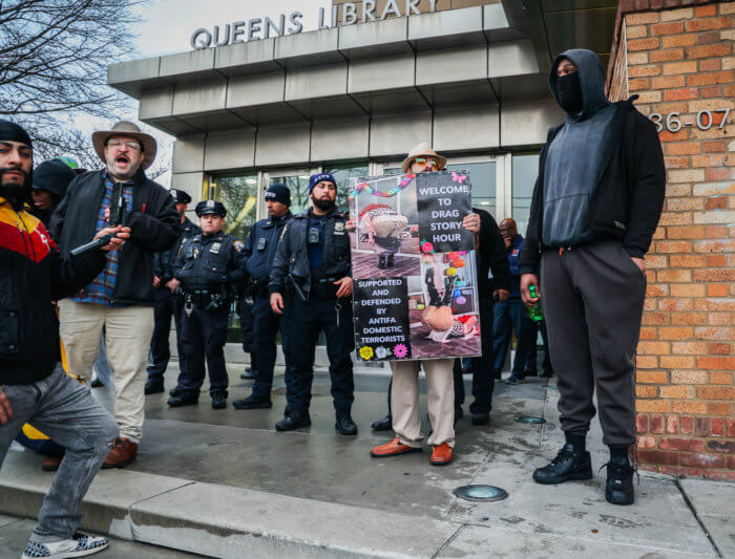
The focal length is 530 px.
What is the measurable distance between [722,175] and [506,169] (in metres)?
4.94

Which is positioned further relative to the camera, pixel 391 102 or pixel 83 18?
pixel 83 18

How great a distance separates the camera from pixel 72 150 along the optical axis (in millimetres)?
12430

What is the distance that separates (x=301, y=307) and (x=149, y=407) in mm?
2127

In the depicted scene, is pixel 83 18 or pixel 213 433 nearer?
pixel 213 433

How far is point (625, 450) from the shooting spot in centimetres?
267

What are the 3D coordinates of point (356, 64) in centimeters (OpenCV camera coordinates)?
(-17, -323, 794)

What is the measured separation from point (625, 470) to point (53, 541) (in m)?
2.67

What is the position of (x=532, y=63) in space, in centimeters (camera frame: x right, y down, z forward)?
(217, -284, 695)

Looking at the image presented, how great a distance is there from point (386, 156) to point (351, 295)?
4633mm

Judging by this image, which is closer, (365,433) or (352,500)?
(352,500)

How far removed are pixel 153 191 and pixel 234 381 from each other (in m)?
3.87

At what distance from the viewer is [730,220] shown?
9.84 ft

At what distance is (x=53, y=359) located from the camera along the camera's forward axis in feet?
7.28

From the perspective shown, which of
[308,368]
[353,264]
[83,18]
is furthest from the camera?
[83,18]

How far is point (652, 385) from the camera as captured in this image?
306 cm

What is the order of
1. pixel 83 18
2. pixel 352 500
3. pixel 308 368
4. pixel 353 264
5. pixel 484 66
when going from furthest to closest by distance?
pixel 83 18 → pixel 484 66 → pixel 308 368 → pixel 353 264 → pixel 352 500

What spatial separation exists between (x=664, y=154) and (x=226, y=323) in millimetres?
4161

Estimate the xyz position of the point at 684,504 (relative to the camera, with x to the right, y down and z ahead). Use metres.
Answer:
(1.52, 1.09, 2.55)

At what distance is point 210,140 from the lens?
9445 millimetres

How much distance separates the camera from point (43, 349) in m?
2.16

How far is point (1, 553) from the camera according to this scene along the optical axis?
7.97 feet

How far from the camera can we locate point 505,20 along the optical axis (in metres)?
6.88
